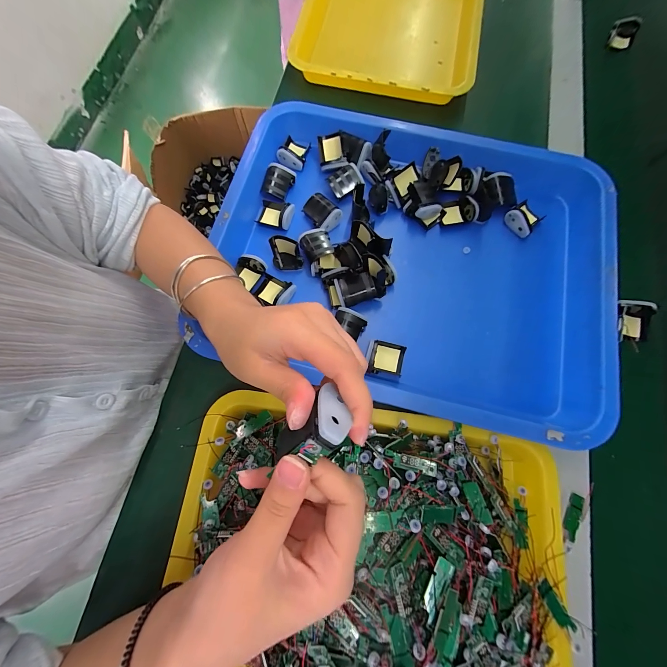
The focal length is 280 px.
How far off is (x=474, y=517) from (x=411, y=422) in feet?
0.29

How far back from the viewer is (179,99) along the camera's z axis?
4.669 feet

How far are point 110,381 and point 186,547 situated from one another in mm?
154

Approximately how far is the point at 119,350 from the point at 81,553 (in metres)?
0.20

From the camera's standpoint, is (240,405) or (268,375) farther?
(240,405)

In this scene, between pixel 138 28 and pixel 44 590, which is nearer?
pixel 44 590

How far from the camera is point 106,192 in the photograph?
9.05 inches

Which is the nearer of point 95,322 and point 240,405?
point 95,322

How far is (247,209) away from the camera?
35.9cm

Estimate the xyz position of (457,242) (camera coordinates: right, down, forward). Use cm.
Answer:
(15.5, -11.4, 35.0)

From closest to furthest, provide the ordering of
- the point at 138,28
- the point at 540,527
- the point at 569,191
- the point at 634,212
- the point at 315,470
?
the point at 315,470 → the point at 540,527 → the point at 569,191 → the point at 634,212 → the point at 138,28

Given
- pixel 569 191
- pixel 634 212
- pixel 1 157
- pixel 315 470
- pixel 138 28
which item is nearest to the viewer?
pixel 315 470

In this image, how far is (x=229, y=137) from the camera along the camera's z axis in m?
0.93

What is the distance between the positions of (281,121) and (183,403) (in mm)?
366

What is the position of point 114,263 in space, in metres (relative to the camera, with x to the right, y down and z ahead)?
(-0.204, -0.065, 0.262)

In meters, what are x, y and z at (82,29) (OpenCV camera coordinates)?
(-1.036, -1.254, 1.159)

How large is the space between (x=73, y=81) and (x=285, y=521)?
6.282 feet

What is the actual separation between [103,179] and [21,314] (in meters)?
0.13

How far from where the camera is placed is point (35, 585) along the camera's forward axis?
0.22 metres

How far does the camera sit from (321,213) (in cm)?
34.5

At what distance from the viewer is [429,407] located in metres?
0.26

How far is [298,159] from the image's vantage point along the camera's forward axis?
36.4 cm

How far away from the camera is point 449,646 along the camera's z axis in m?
0.19
